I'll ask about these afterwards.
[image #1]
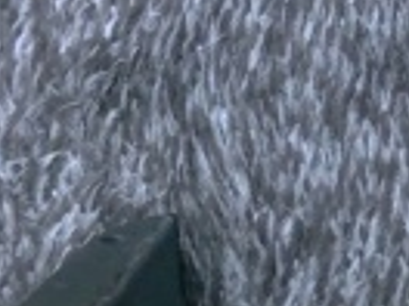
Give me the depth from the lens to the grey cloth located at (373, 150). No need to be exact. I'd say 9 centimeters.
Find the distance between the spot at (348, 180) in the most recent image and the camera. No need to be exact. It's about 9 centimeters away.
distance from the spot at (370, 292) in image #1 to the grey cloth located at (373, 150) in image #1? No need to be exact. 2 centimeters or so.
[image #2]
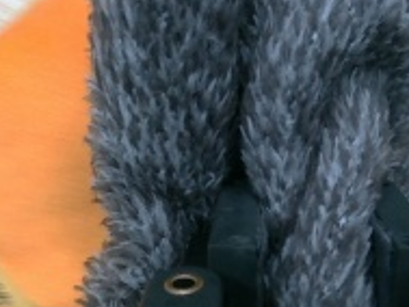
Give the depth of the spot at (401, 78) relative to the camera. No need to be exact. Roughly 8 centimeters from the viewpoint.
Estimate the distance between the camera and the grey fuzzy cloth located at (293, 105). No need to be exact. About 8 centimeters from the camera.
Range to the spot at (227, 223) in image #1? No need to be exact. 10 centimeters or so.
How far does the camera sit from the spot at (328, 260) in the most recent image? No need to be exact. Maybe 7 centimeters.
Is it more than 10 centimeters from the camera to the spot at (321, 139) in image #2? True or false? False.
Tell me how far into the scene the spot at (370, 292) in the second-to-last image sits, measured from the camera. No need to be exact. Roughly 9 centimeters from the viewpoint.
